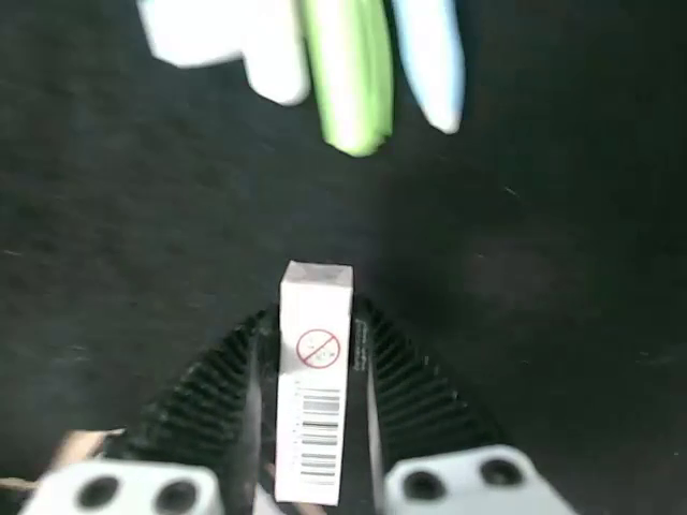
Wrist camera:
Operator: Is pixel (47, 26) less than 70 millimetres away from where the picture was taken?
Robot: no
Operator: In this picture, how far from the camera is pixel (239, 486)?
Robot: 88 millimetres
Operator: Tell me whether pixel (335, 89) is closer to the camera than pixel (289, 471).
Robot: yes
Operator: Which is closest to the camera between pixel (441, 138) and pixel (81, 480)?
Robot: pixel (81, 480)
